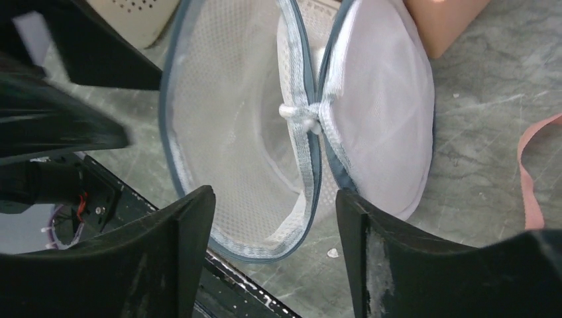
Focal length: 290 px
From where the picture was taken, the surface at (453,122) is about 247mm away.
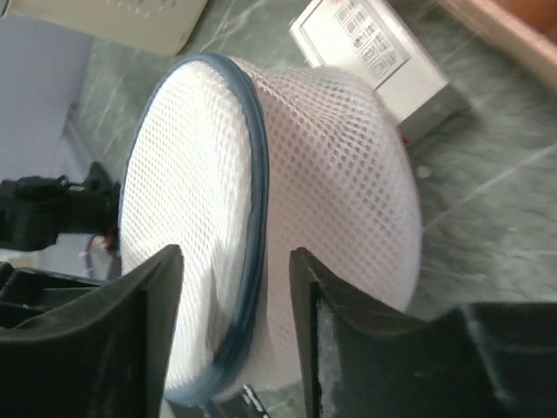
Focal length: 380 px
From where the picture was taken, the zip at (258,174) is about 133mm away.
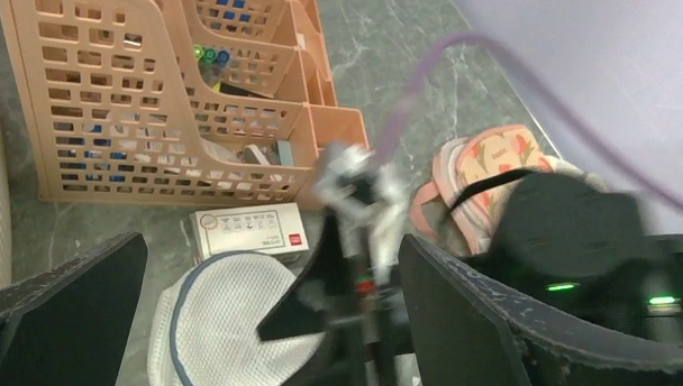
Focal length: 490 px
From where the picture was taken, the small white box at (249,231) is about 481mm away.
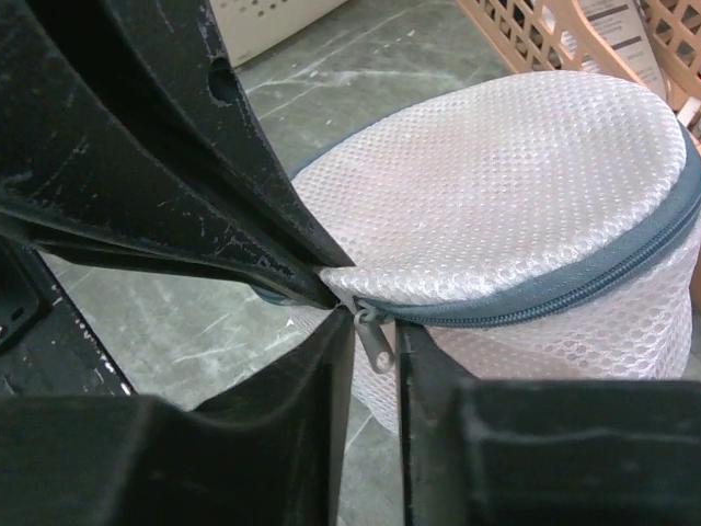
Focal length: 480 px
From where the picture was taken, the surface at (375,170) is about 183mm away.
